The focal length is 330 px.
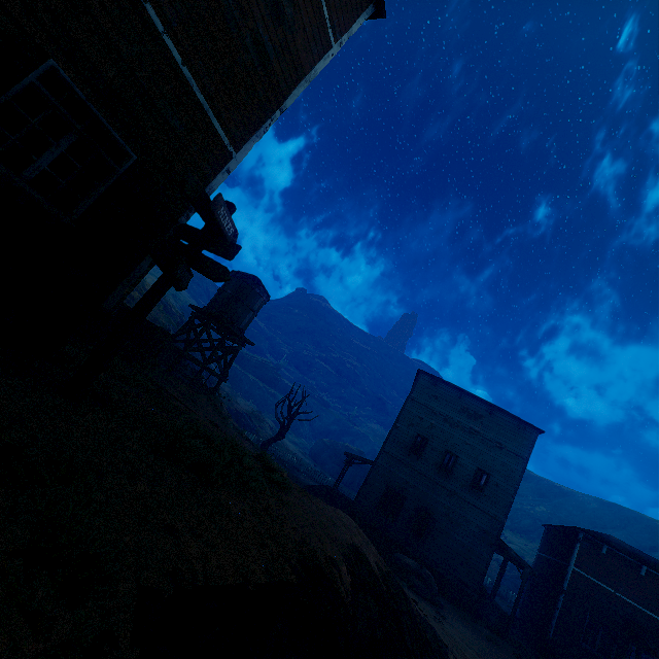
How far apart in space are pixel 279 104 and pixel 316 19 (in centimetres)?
206

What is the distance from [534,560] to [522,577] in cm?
1017

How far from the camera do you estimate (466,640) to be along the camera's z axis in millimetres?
13305

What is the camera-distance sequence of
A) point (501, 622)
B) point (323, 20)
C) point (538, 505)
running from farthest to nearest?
point (538, 505)
point (501, 622)
point (323, 20)

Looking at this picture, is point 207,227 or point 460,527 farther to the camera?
point 460,527

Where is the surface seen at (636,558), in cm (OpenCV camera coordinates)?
(1717, 1280, 1841)

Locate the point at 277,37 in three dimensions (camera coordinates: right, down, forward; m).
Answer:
(-1.06, -5.93, 6.70)

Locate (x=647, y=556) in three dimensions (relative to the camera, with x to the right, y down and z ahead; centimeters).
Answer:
(1874, 1339, 1944)

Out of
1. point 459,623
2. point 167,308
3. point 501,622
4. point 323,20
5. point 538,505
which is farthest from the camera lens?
point 538,505

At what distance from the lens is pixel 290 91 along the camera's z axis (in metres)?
7.41

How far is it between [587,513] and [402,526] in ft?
201

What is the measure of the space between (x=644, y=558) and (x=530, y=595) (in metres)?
8.17

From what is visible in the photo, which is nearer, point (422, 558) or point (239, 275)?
point (239, 275)

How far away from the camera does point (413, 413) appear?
22438 millimetres

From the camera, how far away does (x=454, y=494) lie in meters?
20.2

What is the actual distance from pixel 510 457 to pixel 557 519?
5188 cm

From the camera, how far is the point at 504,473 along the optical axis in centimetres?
2025

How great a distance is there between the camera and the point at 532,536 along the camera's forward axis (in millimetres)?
51500

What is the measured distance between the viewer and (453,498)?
20.1m

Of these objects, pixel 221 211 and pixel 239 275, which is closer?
pixel 221 211

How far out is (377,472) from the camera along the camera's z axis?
21297 millimetres

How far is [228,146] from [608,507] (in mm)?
83550

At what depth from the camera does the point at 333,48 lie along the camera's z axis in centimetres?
795
